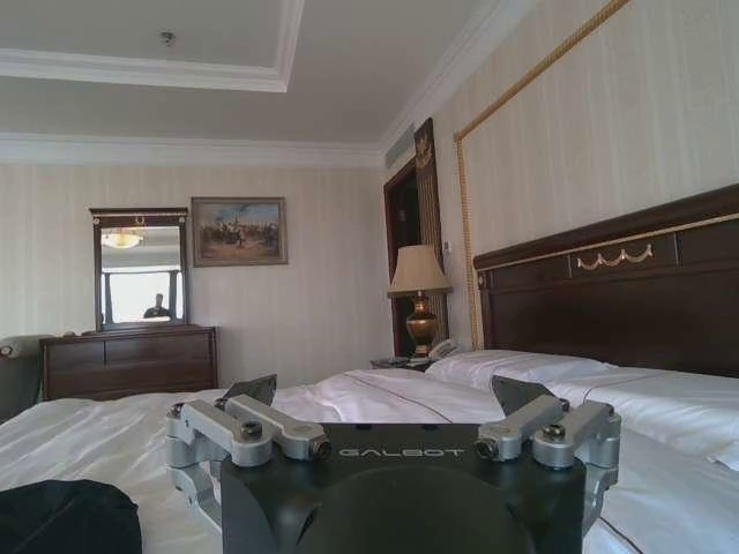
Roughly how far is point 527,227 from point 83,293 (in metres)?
3.326

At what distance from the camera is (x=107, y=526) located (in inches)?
22.88

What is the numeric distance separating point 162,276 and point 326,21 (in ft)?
7.767

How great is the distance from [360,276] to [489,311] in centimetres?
187.5

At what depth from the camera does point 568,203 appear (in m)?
1.883

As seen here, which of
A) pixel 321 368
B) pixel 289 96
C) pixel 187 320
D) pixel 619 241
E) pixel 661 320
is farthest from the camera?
pixel 321 368

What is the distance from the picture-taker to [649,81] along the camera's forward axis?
1494 millimetres

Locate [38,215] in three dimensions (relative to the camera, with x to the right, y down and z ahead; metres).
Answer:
(-2.556, -0.513, 3.515)

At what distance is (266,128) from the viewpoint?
3.732 meters

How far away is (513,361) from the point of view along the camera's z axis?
1767 millimetres

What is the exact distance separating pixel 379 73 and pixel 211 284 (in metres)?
2.148

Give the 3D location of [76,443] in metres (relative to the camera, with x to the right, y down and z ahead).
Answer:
(-0.725, 0.412, 1.129)

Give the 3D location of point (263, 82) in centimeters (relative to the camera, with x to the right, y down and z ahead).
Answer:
(-68.5, -135.0, 306.7)

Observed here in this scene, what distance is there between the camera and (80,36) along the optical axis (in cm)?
256.0

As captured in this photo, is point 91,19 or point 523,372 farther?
point 91,19

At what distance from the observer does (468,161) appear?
2704mm

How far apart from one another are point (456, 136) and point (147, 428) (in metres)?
2.326

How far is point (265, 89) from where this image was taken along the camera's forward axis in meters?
3.075

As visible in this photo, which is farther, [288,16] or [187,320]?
[187,320]

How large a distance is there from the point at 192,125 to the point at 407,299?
90.57 inches

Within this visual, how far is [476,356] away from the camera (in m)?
2.045

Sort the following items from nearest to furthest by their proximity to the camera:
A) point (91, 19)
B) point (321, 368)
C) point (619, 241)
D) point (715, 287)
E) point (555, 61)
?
point (715, 287)
point (619, 241)
point (555, 61)
point (91, 19)
point (321, 368)
